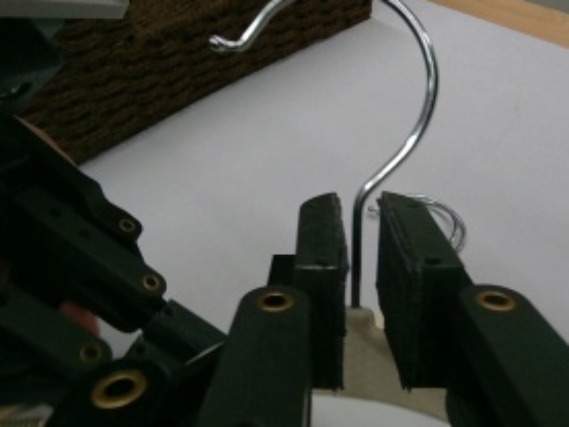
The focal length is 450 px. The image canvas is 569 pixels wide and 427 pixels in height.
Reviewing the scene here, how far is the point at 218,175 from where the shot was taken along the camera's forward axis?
310 mm

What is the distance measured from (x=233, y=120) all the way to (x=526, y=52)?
248 millimetres

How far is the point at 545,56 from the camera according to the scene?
1.127 ft

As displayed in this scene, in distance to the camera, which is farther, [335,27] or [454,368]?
[335,27]

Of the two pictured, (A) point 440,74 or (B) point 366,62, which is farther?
(B) point 366,62

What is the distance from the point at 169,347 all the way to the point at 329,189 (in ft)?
0.566

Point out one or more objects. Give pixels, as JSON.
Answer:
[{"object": "steel hook", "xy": [432, 85]}]

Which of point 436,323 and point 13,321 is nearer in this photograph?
point 436,323

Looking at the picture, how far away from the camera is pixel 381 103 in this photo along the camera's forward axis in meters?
0.336

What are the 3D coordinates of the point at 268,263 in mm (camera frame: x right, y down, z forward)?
(-9, 28, 254)

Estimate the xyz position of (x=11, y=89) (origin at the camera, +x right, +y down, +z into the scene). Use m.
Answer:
(-0.071, -0.032, 0.121)

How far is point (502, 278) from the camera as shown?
8.80 inches

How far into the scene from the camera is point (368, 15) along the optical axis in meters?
0.422

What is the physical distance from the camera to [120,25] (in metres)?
0.294

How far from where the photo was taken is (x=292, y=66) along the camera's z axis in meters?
0.387

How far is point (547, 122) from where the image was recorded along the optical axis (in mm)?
293

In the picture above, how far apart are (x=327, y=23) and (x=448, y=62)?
115 mm

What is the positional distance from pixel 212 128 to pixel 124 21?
0.092 metres
